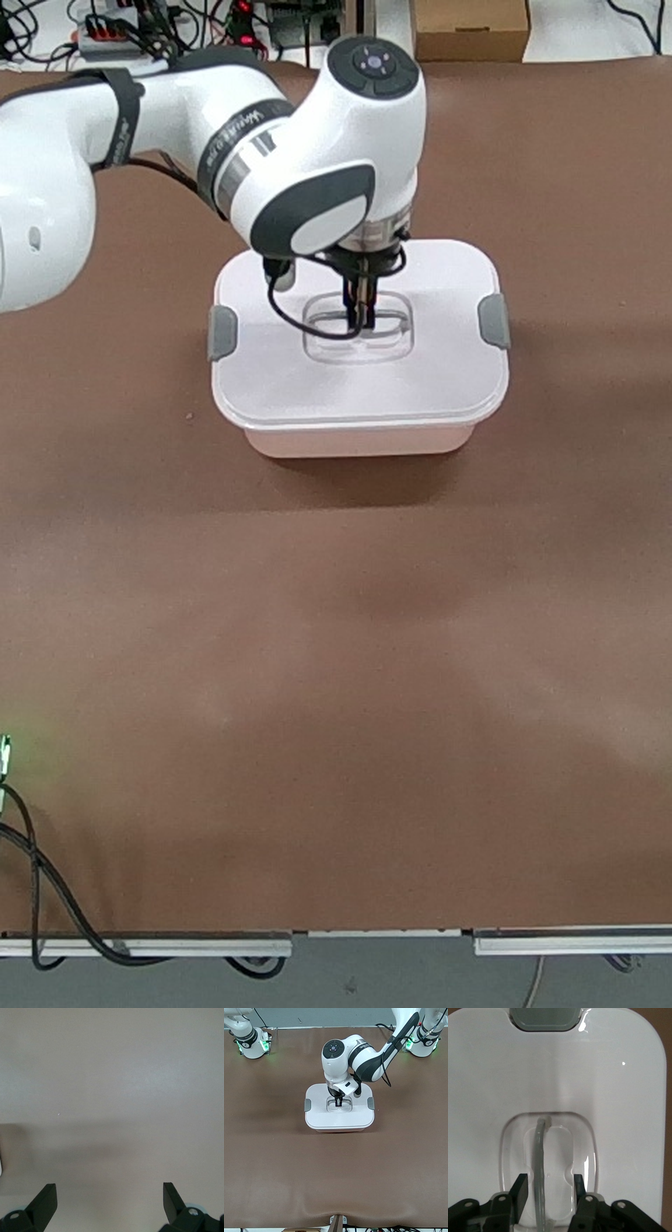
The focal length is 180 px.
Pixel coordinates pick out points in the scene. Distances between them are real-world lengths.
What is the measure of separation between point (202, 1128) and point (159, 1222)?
1.200ft

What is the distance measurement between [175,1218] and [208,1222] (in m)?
0.028

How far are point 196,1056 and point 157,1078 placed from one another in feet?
0.448

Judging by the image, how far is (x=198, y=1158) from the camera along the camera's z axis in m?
0.585

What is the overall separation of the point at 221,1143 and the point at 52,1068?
0.602 metres

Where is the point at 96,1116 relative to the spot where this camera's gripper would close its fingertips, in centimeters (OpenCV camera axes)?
(-4.8, -7.2, 43.5)

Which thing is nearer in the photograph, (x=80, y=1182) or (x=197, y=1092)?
(x=197, y=1092)

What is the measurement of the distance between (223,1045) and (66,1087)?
0.508m

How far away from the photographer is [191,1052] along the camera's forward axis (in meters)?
0.544

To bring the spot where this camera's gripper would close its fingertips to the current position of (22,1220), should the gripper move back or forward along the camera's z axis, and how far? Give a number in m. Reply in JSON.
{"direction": "back", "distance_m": 0.060}

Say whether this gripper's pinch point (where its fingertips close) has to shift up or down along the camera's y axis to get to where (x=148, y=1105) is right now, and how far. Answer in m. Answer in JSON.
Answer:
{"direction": "up", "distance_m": 0.108}

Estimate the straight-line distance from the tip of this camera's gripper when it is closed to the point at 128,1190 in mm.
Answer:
499

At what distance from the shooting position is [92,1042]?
0.569 metres

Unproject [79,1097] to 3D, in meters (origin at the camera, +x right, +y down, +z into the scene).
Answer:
(-0.105, -0.074, 0.596)

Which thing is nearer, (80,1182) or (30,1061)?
(30,1061)

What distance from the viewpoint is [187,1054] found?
546 millimetres

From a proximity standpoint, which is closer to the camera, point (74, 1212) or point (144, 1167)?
point (144, 1167)

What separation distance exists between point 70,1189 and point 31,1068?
43.2 centimetres

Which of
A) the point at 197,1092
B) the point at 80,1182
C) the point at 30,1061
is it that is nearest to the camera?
the point at 197,1092

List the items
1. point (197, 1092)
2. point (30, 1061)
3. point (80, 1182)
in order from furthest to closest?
point (80, 1182), point (30, 1061), point (197, 1092)

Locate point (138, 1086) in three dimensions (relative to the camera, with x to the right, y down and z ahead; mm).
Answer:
(83, -106, 574)

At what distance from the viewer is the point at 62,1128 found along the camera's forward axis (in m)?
0.616

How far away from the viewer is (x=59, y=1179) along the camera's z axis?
0.642 meters

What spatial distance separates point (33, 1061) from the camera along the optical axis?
0.595 meters

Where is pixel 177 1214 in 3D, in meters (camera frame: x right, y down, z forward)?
(0.043, 0.062, 0.115)

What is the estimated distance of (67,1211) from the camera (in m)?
0.655

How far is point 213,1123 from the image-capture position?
0.565m
